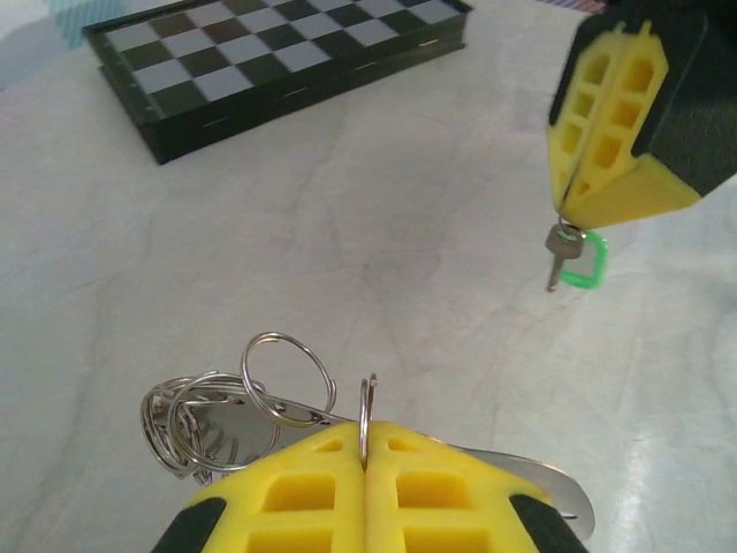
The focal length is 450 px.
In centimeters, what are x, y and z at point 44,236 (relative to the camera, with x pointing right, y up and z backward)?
(-24.5, 3.2, -34.5)

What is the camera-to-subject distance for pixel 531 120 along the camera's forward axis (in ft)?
1.426

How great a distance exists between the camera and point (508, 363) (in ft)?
0.954

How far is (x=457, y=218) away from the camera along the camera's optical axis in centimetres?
36.2

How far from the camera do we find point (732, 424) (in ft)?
0.885

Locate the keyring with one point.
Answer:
(219, 409)

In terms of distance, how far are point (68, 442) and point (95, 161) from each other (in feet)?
0.812

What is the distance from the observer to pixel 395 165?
0.396 metres

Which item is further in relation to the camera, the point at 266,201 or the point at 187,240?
the point at 266,201

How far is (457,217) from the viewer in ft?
1.186

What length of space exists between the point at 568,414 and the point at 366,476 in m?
0.243

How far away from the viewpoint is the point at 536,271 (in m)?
0.332

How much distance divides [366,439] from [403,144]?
0.365m

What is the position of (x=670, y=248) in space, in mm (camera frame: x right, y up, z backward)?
(239, 23, -347)

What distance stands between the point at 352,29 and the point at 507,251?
0.916 feet

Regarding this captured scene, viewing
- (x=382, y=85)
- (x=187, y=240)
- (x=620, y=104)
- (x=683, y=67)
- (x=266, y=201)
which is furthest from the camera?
(x=382, y=85)

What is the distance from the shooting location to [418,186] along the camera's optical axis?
1.249ft

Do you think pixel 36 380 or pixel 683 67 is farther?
pixel 36 380

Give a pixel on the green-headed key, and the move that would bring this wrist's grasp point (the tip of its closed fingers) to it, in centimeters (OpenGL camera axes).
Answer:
[578,260], offset (8.9, 4.2, -9.5)
